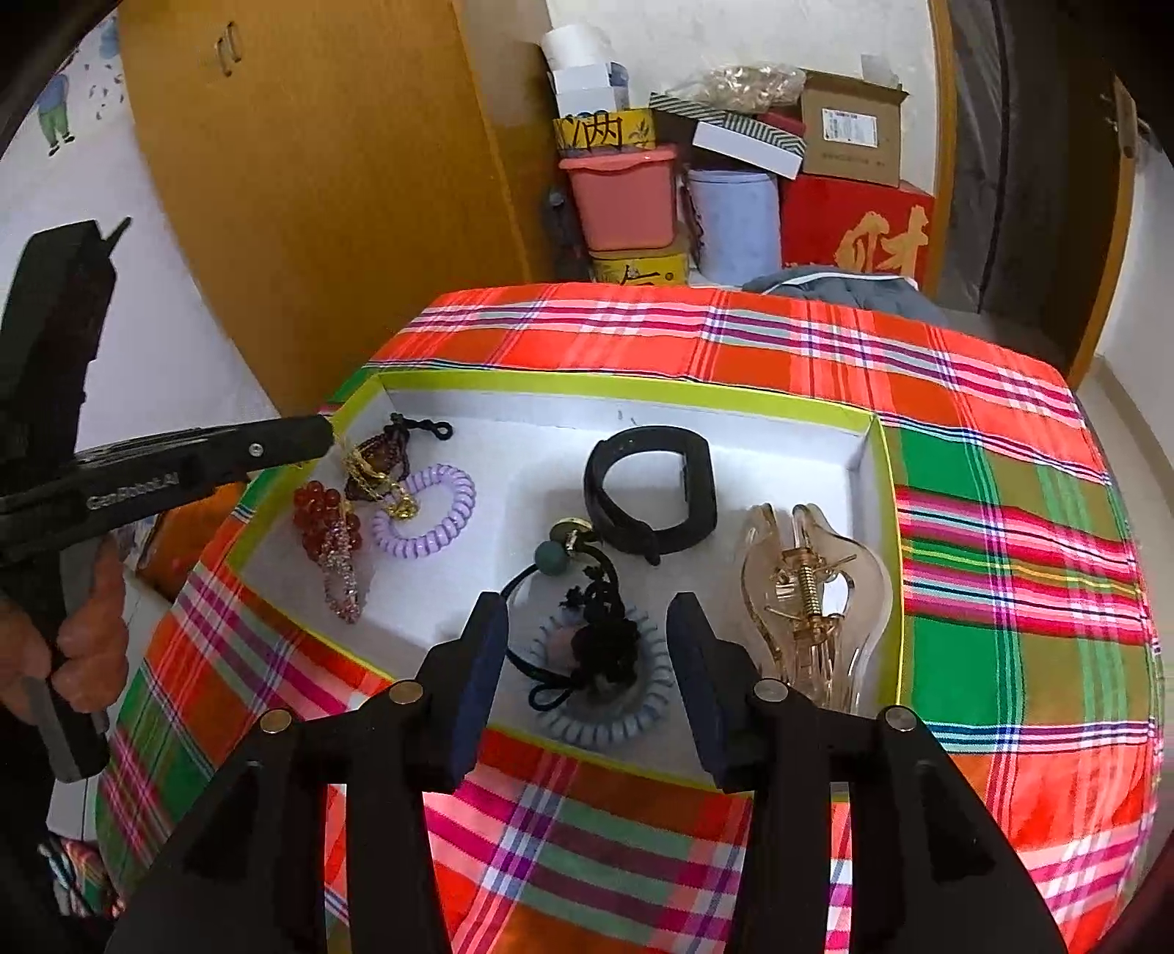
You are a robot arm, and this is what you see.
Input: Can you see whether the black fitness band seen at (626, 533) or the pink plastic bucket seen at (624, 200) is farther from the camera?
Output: pink plastic bucket
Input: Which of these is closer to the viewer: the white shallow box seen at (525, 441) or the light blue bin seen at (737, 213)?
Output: white shallow box
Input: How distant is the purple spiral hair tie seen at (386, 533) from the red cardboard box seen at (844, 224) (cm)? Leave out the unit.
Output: 107.0
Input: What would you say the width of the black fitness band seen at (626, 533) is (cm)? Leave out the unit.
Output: 5.2
